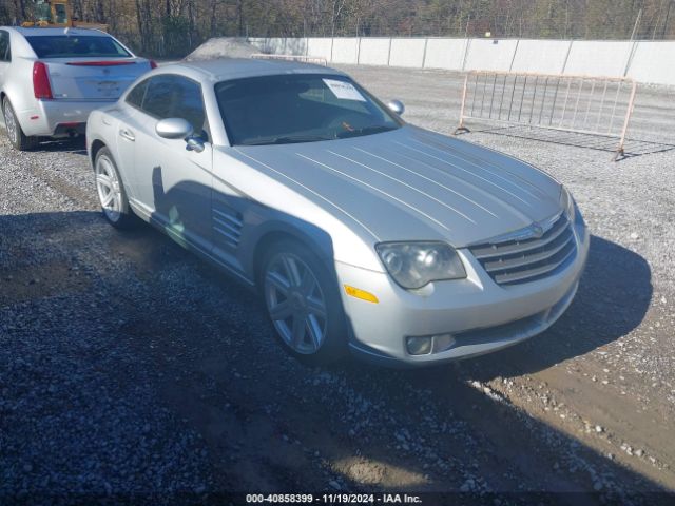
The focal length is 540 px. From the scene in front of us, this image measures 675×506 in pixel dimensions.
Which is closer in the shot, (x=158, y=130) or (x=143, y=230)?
(x=158, y=130)

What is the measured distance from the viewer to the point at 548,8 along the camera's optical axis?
33906 millimetres

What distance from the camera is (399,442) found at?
2701 mm

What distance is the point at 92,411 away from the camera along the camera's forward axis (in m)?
2.82

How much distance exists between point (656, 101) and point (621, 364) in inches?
664

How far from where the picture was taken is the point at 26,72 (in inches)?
296

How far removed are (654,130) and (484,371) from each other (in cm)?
1078

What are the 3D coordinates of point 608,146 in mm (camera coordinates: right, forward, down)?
(4989, 10023, -1974)

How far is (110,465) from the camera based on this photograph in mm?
2486

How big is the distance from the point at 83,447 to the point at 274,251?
1.42 meters

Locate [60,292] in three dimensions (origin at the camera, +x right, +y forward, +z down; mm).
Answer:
(-2062, 4047, 295)

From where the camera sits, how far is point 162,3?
4591cm

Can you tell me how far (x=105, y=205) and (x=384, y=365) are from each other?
12.2 ft

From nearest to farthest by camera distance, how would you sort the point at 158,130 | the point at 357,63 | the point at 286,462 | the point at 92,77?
1. the point at 286,462
2. the point at 158,130
3. the point at 92,77
4. the point at 357,63

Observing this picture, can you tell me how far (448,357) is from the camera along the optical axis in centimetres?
281

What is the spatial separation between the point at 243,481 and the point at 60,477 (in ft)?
2.65

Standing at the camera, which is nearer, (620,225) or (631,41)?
(620,225)

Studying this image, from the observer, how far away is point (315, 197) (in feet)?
10.0

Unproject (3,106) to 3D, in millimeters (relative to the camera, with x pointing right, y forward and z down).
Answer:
(-5168, 8414, -2262)

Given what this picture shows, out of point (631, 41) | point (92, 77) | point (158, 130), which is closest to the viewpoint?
point (158, 130)

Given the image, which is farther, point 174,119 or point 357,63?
point 357,63

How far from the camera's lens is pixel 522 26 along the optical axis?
34406 mm

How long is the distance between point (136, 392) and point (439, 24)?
1566 inches
